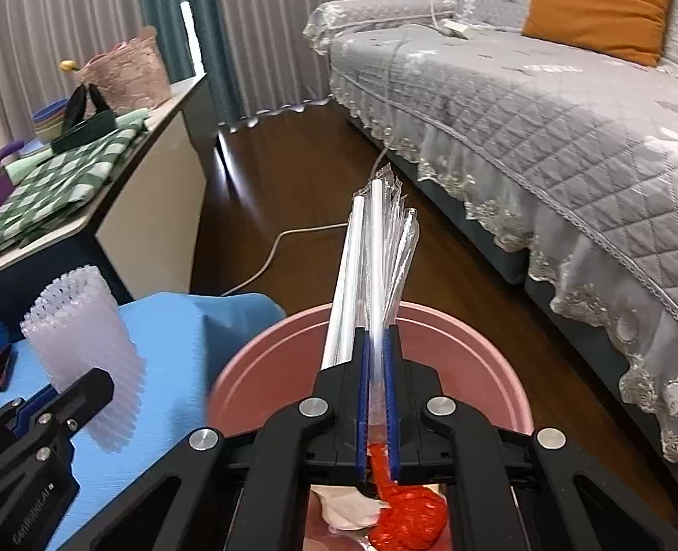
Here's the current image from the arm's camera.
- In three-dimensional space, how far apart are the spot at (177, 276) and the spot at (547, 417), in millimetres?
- About 605 millimetres
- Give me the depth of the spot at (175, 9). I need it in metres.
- About 1.381 metres
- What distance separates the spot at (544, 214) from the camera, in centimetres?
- About 41.5 centimetres
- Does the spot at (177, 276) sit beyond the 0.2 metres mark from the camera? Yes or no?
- Yes
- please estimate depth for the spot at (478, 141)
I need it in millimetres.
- About 510 millimetres
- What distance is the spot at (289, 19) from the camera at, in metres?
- About 1.611 metres
